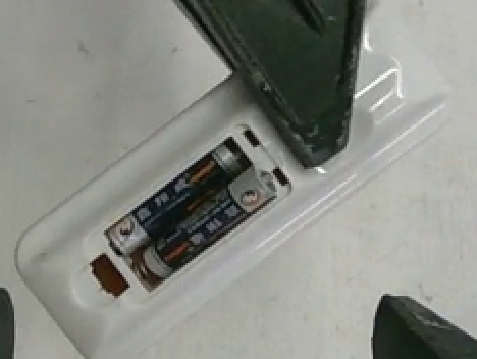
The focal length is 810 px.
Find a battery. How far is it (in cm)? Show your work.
Position in the image: (221, 164)
Edge pixels: (115, 247), (239, 151)
Span in the image = √((239 − 115)² + (247 − 151)²) = 157 px
Physical span ≈ 4.4 cm
Depth = focal length × physical span ÷ span in the image = 810 × 4.4 ÷ 157 = 22.7 cm
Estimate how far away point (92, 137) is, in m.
0.398
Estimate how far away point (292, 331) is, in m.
0.412
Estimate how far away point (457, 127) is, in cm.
47.7
